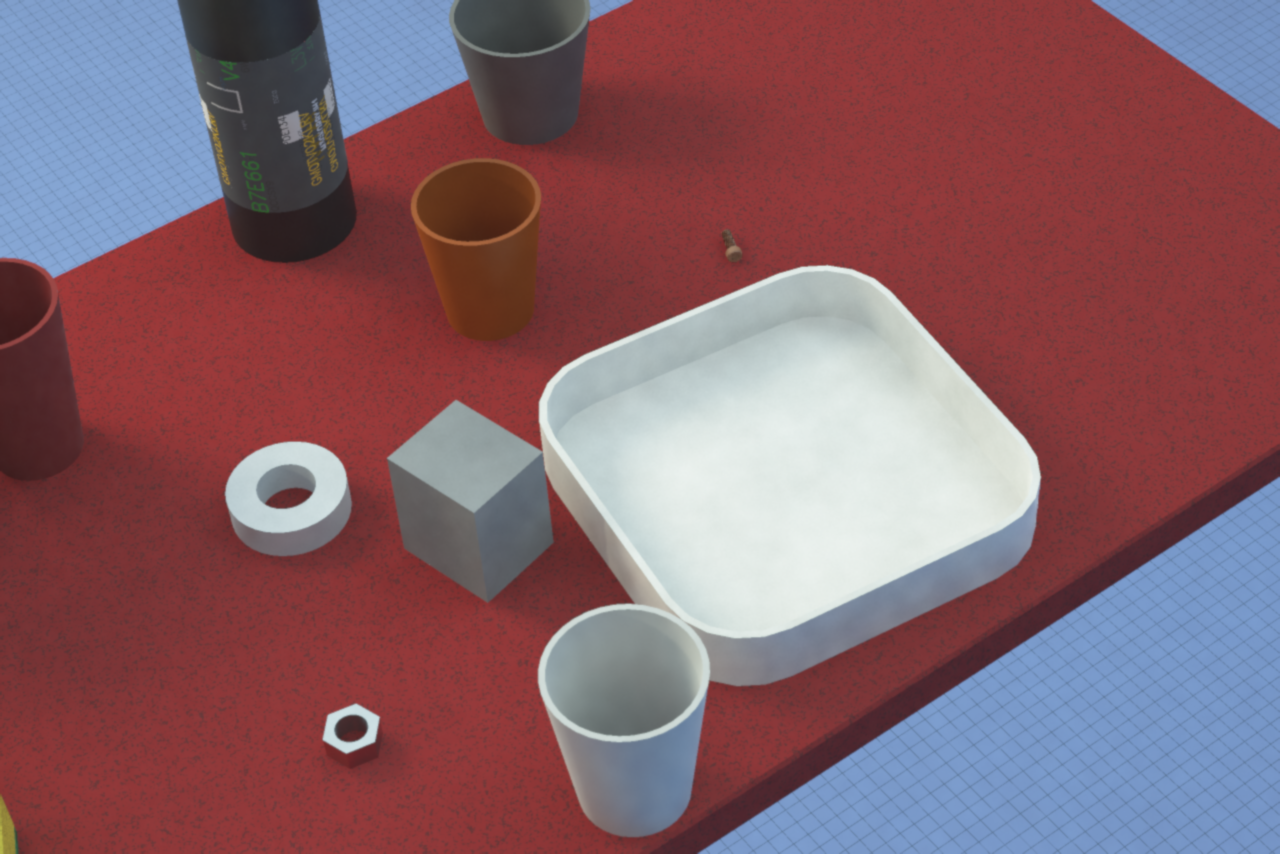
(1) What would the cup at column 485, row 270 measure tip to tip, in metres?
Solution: 0.10 meters
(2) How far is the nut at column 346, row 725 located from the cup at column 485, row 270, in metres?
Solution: 0.28 meters
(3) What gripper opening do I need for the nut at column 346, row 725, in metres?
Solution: 0.03 meters
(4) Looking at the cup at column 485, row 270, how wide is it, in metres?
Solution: 0.06 meters
